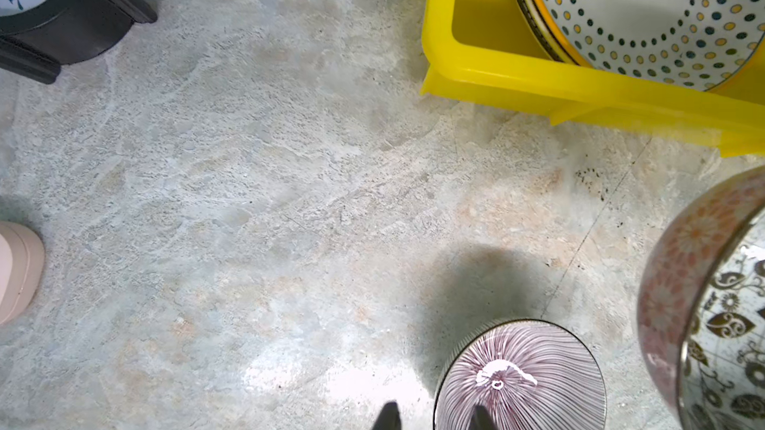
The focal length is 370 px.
Can you tell me whether the gripper should move up or down in the image to get away from the dotted plate seen at (624, 29)? Answer in JSON. -> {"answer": "down"}
What's the sideways direction that gets the gripper in line with the dotted plate seen at (624, 29)? Answer in JSON. -> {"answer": "right"}
Would moving the gripper ahead by 50cm carry its fingertips past the dotted plate seen at (624, 29)? Answer in JSON. -> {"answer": true}
